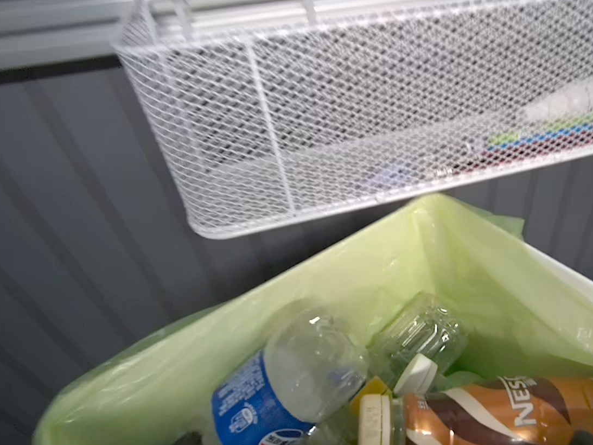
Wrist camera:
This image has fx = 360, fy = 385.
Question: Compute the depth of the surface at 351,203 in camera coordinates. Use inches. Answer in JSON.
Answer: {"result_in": 9.6}

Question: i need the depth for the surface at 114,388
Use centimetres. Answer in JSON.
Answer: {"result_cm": 22.6}

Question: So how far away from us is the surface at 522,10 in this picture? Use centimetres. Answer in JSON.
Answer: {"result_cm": 18.8}

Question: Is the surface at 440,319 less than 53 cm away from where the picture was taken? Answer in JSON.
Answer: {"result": true}

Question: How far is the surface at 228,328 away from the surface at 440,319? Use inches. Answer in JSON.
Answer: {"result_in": 7.1}

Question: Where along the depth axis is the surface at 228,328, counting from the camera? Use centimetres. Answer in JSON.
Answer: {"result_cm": 24.9}

